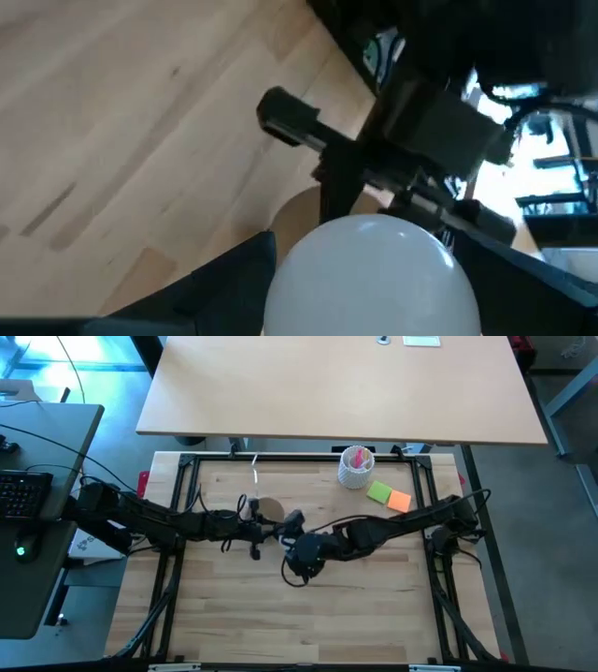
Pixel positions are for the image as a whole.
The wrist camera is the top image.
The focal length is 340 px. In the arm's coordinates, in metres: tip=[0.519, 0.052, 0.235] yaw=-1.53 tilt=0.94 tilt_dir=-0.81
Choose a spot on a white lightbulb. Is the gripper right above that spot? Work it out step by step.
White lightbulb: pixel (372, 295)
Where the gripper would land: (368, 244)
Gap right in the picture ≈ -0.017 m
Gap up in the picture ≈ -0.013 m
Picture right, in the arm's axes = (cos(yaw), sin(yaw)) = (cos(-1.53), sin(-1.53)) = (0.041, -0.999)
Picture up, in the arm's axes = (-sin(yaw), cos(yaw)) = (0.999, 0.041)
Move = gap right × picture right + gap up × picture up = -0.017 × (0.041, -0.999) + (-0.013) × (0.999, 0.041) = (-0.014, 0.016) m
Goal = tip + move = (0.519, 0.052) + (-0.014, 0.016) = (0.505, 0.068) m
Length of the move = √((-0.014)² + 0.016²) = 0.021 m
Lined up (within 0.02 m)? 0.021 ≥ 0.02, so no
